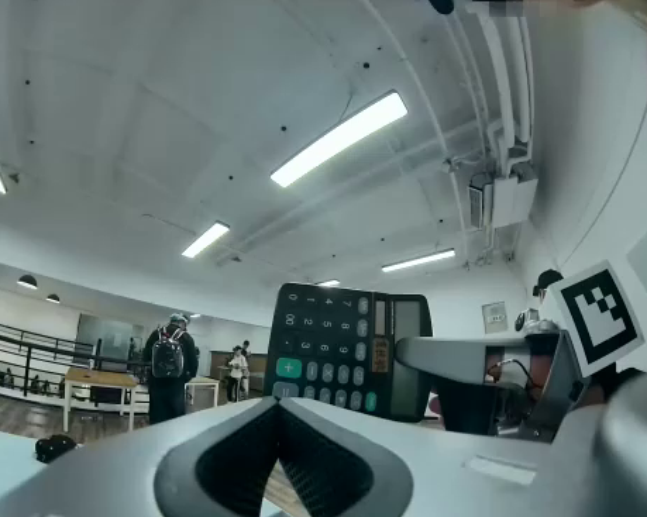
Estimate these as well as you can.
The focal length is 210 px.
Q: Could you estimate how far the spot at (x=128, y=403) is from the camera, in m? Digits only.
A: 2.20
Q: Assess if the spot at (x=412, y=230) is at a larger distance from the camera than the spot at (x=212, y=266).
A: no
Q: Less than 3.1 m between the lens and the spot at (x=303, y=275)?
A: no
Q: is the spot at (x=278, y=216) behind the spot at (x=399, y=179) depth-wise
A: yes
